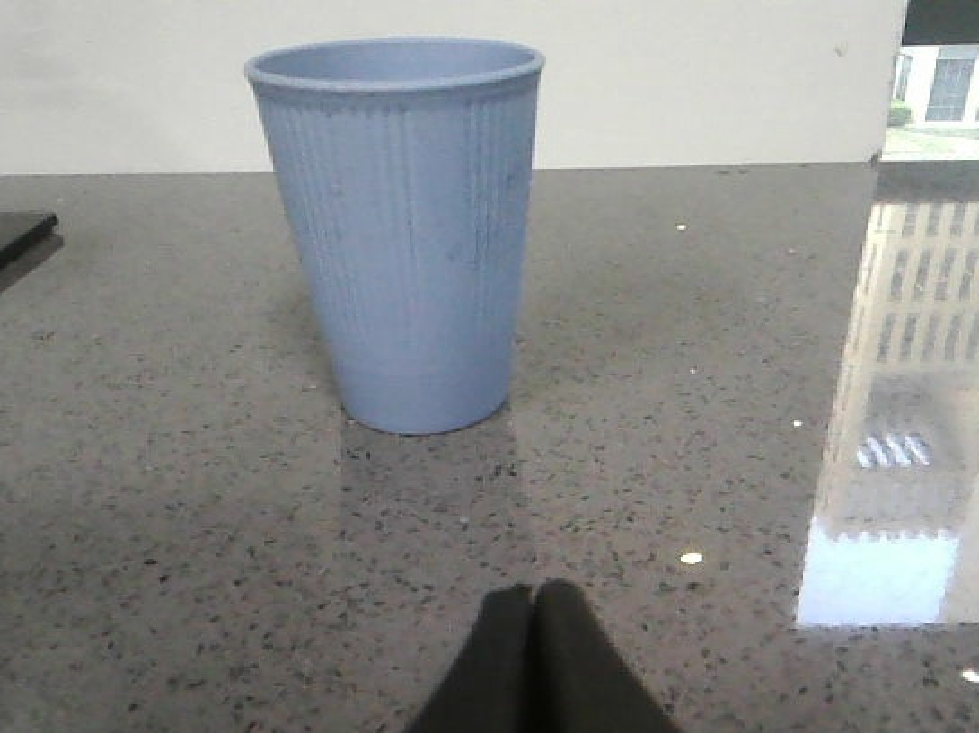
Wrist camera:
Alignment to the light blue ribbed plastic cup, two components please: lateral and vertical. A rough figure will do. Left: 3 cm, up: 4 cm
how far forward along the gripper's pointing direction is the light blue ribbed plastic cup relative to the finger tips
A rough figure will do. 14 cm
